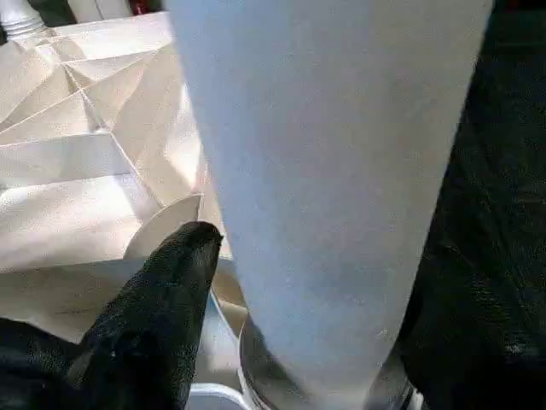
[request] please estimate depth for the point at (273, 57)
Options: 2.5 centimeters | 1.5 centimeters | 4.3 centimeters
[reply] 4.3 centimeters
